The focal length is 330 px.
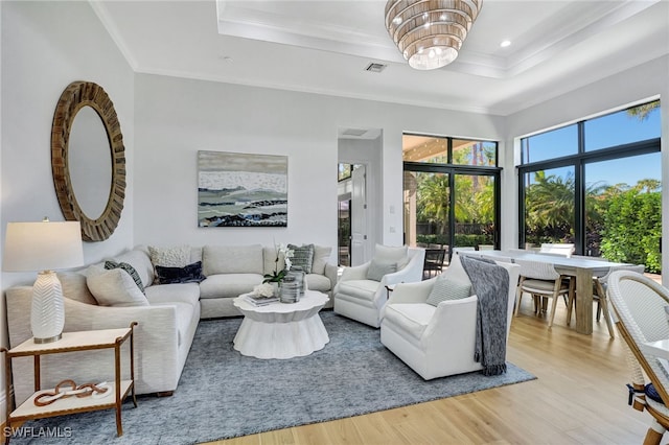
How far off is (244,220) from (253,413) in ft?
10.6

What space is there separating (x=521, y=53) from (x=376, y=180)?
2871 mm

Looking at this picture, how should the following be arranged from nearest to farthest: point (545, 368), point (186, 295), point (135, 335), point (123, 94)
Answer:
point (135, 335) → point (545, 368) → point (186, 295) → point (123, 94)

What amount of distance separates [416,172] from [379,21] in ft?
9.56

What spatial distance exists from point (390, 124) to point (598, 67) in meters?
2.96

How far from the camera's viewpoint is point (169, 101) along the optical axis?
4.75 m

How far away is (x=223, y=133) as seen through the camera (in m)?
4.97

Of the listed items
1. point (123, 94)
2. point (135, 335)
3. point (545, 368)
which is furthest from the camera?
point (123, 94)

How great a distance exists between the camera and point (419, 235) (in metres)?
6.25

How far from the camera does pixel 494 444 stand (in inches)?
73.9

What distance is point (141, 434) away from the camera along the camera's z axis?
1.93 metres

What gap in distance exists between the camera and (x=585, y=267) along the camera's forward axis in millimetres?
3617

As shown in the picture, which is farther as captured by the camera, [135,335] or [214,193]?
[214,193]

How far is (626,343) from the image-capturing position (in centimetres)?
146

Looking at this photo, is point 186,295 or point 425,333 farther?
point 186,295

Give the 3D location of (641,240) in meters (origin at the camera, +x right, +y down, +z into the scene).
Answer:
(4.21, 0.25, 4.59)

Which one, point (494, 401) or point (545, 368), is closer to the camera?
point (494, 401)

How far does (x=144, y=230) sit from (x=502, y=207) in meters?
6.32

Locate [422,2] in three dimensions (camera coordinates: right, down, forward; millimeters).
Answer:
(712, -1774, 2697)

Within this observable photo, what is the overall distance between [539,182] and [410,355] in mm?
4912

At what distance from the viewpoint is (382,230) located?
577 centimetres

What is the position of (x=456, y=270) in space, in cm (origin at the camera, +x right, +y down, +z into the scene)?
(112, 44, 308)

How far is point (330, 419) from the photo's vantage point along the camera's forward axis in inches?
82.2
